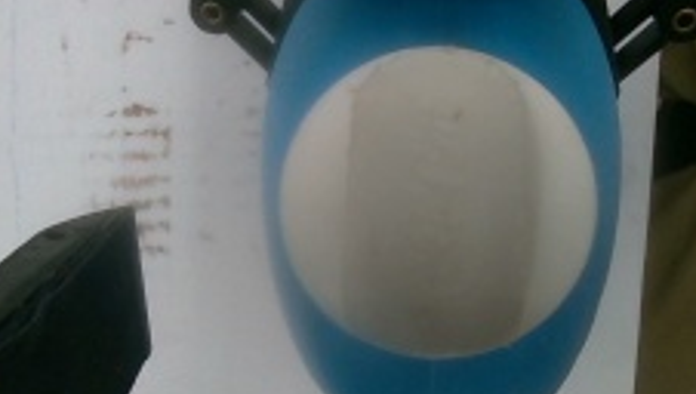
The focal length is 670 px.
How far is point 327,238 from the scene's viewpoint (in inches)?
2.95

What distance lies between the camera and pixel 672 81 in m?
0.426

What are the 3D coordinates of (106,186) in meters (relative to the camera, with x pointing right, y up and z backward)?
(-0.115, 0.005, -0.324)

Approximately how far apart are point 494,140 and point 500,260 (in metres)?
0.013

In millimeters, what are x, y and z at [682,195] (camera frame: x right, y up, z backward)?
(216, 1, -423)

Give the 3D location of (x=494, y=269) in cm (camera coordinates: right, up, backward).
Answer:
(1.6, -0.8, -7.3)

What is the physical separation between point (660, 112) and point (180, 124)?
1.092 ft

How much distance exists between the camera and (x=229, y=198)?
319 millimetres

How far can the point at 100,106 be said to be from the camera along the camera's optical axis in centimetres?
32.1

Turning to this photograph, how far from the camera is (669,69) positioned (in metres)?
0.420

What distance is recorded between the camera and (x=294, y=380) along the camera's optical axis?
32.5 cm

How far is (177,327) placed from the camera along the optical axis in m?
0.328

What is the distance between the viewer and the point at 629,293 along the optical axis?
0.305m

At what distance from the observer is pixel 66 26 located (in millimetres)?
318

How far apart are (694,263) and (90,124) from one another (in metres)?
0.348

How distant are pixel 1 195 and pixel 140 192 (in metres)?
0.069

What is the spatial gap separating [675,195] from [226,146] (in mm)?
292

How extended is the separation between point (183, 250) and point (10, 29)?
133 millimetres
